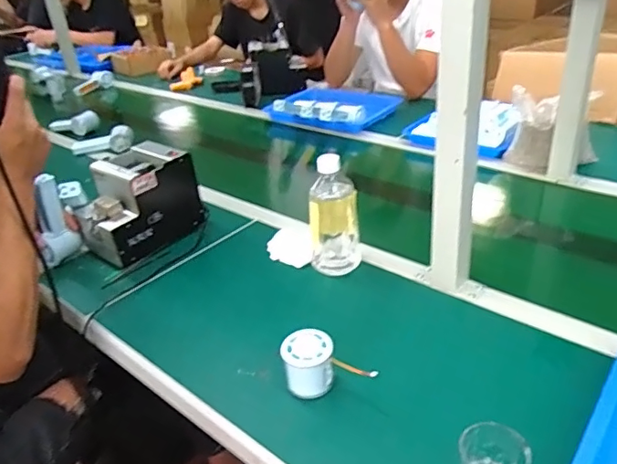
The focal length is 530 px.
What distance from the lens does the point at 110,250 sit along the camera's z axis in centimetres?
85.9

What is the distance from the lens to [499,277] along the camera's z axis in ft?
3.89

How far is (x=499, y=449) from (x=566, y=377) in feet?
0.65

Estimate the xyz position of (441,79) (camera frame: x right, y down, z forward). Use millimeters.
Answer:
(155, -178, 615)

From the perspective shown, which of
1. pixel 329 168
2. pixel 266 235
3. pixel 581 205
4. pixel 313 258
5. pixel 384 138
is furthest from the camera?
pixel 384 138

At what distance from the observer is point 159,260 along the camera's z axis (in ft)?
2.97

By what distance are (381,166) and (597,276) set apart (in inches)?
29.24

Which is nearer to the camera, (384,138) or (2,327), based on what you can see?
(2,327)

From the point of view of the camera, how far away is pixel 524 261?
115.6cm

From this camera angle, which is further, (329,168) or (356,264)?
(356,264)

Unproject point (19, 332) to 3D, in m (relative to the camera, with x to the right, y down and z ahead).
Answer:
(-0.360, 0.124, 0.655)

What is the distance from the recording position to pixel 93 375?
91.7cm

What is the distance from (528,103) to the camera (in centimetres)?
103.6

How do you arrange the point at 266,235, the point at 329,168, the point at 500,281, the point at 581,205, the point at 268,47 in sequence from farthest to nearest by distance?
the point at 268,47 > the point at 500,281 > the point at 581,205 > the point at 266,235 > the point at 329,168

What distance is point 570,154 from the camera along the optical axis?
3.262ft

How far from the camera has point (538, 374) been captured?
0.64 m

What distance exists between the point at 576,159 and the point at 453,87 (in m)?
0.54

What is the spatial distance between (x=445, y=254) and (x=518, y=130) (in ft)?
1.59

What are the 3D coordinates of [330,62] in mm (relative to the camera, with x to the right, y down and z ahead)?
(69, -522, 1623)

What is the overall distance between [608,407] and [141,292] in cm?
63.1

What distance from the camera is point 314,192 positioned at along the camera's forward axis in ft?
2.52

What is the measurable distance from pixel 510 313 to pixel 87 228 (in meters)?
0.67
